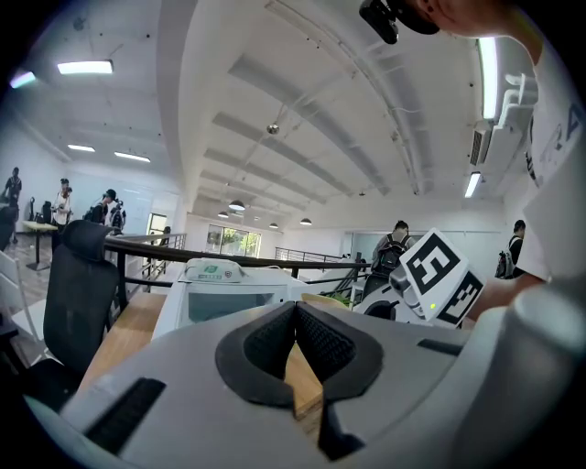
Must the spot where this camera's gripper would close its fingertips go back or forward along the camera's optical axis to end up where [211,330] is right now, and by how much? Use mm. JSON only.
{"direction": "back", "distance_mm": 51}

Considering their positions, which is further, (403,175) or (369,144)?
(403,175)

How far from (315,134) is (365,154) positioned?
1.40 metres

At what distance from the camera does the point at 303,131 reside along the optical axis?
8.948 ft

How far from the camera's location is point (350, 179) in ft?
14.63

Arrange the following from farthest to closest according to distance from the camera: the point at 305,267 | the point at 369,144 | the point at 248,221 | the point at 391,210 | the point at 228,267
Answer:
the point at 248,221 → the point at 391,210 → the point at 369,144 → the point at 305,267 → the point at 228,267

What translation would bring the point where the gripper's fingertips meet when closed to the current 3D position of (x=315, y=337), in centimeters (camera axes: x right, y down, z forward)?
(0.6, 1.5, -3.2)

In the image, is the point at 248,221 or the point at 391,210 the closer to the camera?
the point at 391,210

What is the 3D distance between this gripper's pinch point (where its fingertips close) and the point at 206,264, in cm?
36.1

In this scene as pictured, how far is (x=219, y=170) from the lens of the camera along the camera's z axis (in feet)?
14.21

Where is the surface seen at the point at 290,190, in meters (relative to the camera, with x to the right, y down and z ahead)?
(-0.133, -1.692, 5.256)

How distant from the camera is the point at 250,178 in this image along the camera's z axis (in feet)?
15.37

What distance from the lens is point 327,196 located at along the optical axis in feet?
19.63

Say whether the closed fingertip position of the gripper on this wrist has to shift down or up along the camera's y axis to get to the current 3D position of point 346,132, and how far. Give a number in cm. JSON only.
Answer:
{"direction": "up", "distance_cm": 224.4}

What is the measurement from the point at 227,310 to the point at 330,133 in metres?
3.35

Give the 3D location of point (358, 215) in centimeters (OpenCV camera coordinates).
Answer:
(270.0, -74.1, 547.5)

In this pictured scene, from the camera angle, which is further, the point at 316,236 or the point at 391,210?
the point at 316,236

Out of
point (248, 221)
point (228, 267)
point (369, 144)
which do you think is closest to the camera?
point (228, 267)

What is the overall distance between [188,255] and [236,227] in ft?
17.12

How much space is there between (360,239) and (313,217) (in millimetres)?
2356

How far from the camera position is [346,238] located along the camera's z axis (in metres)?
6.03

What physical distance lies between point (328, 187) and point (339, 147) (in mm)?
2413

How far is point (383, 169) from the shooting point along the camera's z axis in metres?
3.47

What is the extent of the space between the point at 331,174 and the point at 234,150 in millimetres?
3184

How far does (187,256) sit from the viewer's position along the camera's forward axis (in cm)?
76.4

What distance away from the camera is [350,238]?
19.592 feet

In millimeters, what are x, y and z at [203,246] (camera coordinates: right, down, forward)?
(-3771, 567, 5167)
